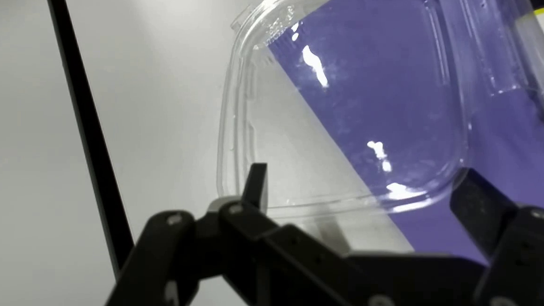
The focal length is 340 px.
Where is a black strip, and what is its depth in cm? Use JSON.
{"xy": [119, 239], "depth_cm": 23.6}
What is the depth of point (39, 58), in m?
0.328
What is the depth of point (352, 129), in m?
0.217
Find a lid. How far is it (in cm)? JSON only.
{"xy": [350, 75], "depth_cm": 23.1}
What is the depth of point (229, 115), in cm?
24.6
